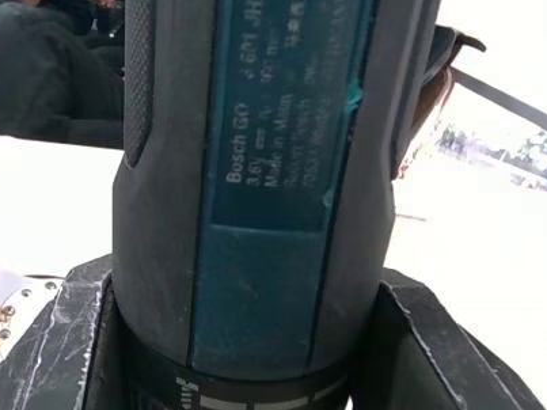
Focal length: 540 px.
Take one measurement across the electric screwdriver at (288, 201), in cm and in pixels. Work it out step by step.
Physical size: about 3.4 cm
Edges: (114, 193), (392, 206)
Size in pixels = sqrt((392 - 114)^2 + (206 - 193)^2) = 278 px
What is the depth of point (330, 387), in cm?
7.3
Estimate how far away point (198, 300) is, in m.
0.064
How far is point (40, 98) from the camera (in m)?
1.108
